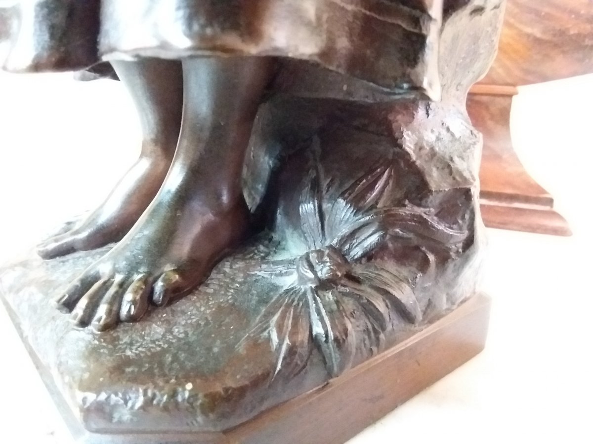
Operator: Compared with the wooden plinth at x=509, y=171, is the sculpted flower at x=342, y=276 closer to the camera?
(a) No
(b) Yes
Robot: (b) Yes
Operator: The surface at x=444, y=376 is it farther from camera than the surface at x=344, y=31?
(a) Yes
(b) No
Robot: (a) Yes
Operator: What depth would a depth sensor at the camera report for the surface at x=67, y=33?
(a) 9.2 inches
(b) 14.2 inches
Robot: (a) 9.2 inches
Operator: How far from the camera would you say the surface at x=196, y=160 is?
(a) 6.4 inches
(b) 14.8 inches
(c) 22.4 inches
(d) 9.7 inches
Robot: (d) 9.7 inches
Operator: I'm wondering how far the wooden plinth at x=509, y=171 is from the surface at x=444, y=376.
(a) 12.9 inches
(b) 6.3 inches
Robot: (b) 6.3 inches
